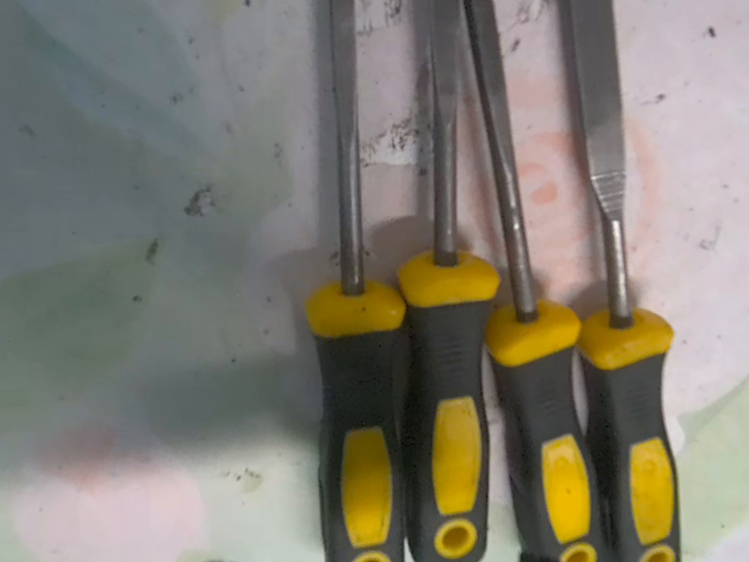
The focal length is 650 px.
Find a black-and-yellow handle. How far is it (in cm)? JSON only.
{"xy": [625, 352], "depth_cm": 11.8}
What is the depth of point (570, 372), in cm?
11.9
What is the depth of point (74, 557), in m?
0.122
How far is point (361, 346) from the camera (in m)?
0.109
